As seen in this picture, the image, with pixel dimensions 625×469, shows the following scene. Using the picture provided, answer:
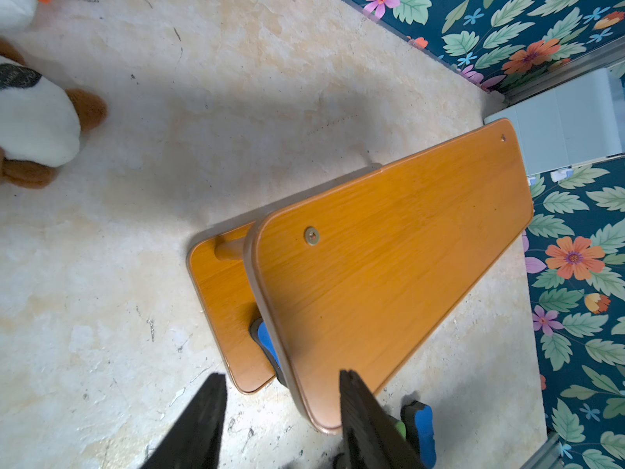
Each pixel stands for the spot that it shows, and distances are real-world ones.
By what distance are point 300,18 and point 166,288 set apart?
337 millimetres

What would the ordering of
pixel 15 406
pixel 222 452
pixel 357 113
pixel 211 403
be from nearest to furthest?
pixel 211 403 < pixel 15 406 < pixel 222 452 < pixel 357 113

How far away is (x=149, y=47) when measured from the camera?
0.220m

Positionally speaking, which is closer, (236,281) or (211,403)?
(211,403)

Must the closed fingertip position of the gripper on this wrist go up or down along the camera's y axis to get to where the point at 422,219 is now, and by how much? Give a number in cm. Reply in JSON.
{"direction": "up", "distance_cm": 5.9}

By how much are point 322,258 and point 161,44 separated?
0.814ft

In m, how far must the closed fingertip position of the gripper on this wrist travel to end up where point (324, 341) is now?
0.024

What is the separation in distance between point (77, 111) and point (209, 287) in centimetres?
15.4

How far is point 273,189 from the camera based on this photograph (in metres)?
0.277

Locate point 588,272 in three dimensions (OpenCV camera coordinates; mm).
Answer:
(588, 78, 624)

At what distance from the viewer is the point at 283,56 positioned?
0.305 meters

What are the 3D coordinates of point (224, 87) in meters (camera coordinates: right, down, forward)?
(-0.090, -0.139, 0.258)

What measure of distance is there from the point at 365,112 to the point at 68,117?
335 millimetres

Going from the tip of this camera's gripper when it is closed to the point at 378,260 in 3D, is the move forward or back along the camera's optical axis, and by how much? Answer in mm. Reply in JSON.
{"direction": "forward", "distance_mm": 45}

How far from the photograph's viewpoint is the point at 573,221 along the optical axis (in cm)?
64.3

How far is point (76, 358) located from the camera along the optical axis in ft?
0.550

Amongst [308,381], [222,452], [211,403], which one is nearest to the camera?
[211,403]

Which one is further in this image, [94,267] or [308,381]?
[94,267]

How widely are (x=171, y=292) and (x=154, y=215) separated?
0.062 metres

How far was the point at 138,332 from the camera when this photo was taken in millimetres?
191

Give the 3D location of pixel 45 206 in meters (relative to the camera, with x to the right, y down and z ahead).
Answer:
(-0.188, -0.019, 0.166)

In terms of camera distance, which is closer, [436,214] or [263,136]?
[436,214]

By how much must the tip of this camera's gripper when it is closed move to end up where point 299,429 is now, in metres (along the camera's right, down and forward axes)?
(-0.005, 0.134, 0.169)

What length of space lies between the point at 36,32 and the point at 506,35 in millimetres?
703

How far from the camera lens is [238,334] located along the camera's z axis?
229mm

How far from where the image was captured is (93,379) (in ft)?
0.564

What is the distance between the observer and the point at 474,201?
0.212m
